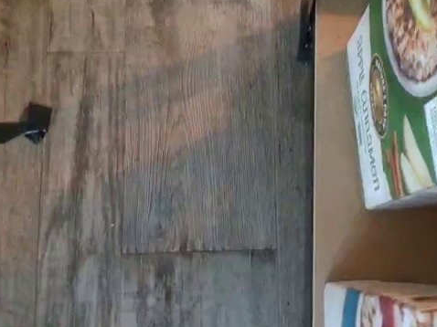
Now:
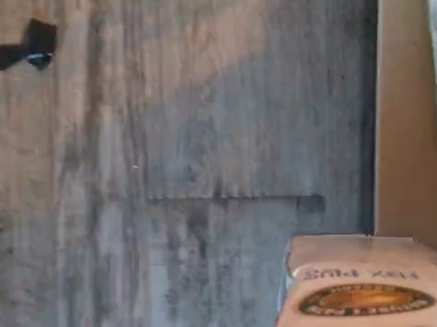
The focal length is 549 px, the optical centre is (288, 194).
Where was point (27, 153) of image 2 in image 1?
[18, 213]
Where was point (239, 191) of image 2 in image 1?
[202, 245]
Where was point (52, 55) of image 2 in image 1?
[46, 131]
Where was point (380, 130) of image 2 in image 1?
[316, 191]
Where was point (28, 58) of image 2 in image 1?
[25, 134]
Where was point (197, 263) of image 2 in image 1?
[162, 309]
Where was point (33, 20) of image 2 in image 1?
[31, 103]
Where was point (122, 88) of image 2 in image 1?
[104, 158]
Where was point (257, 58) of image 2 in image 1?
[220, 135]
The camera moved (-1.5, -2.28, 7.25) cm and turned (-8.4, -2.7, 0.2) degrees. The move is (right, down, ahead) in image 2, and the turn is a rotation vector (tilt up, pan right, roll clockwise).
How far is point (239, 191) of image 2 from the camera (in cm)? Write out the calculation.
Match in image 1: (202, 245)
Lens distortion: small
Without the rotation = (202, 245) rotated by (8.4, 2.7, -0.2) degrees = (229, 165)
Disparity in y = 165 - 191 = -26 px
Pixels from centre = 165 - 194 = -29 px
Depth = (focal length * move down - pixels from centre * move ahead) / disparity = (549 * (-2.28) - (-29) * 7.25) / (-26) = (-1251.72 - (-210.25)) / (-26) = -1041.47 / (-26) = 40.1 cm
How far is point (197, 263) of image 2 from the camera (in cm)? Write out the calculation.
Match in image 1: (162, 309)
Lens distortion: small
Without the rotation = (162, 309) rotated by (8.4, 2.7, -0.2) degrees = (191, 227)
Disparity in y = 227 - 263 = -36 px
Pixels from centre = 227 - 194 = 33 px
Depth = (focal length * move down - pixels from centre * move ahead) / disparity = (549 * (-2.28) - 33 * 7.25) / (-36) = (-1251.72 - 239.25) / (-36) = -1490.97 / (-36) = 41.4 cm
